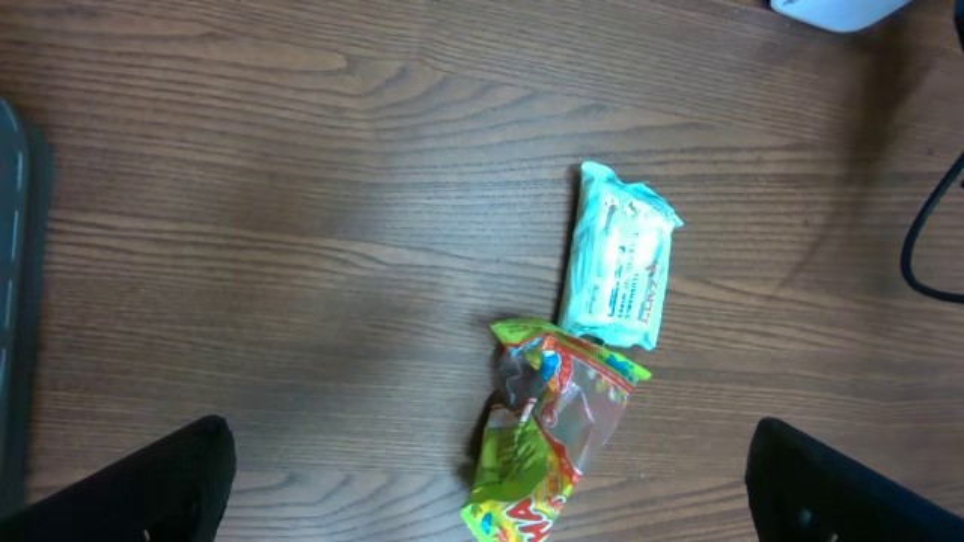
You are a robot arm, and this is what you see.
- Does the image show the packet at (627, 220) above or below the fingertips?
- above
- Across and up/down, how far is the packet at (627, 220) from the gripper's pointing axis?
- 99mm to the right, then 44mm down
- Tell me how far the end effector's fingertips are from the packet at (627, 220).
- approx. 270mm
